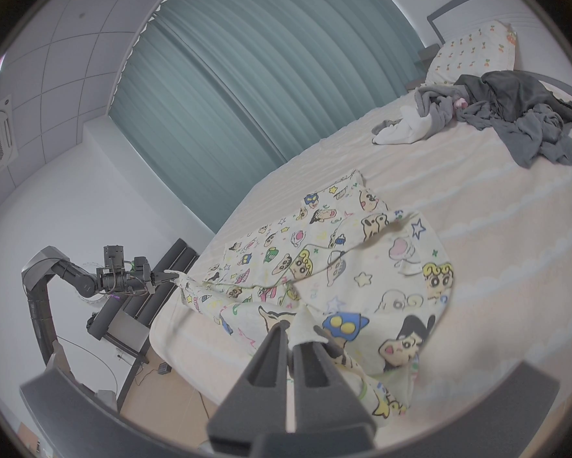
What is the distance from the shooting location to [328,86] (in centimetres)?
112.0

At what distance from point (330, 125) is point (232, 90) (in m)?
0.978

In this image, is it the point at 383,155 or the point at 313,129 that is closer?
the point at 383,155

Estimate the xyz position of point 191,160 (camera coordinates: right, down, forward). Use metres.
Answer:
(-1.153, -0.847, 1.819)

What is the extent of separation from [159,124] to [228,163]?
1069 mm

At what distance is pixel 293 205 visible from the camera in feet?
1.727

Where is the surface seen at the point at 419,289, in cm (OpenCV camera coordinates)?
(13.1, 5.8, 13.1)

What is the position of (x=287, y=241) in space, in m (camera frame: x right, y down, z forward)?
(0.004, 0.029, 0.380)

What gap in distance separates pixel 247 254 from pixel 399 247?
0.388 meters

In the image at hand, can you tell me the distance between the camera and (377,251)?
0.679ft

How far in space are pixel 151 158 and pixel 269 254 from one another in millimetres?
2602

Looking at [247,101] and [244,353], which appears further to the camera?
[247,101]

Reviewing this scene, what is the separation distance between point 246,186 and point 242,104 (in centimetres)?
88.1

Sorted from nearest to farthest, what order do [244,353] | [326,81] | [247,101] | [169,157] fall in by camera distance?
1. [244,353]
2. [326,81]
3. [247,101]
4. [169,157]

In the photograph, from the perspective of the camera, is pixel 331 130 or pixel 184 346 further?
pixel 331 130

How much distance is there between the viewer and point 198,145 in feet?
5.514

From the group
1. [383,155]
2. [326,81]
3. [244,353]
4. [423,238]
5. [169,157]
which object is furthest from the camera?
[169,157]

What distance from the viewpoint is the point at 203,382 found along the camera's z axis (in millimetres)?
209

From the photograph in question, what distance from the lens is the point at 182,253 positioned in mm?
2079

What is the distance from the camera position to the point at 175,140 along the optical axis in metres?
1.658

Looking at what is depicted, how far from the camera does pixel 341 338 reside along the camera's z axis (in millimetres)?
133

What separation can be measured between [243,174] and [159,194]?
53.03 inches

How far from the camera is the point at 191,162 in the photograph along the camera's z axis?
1836mm
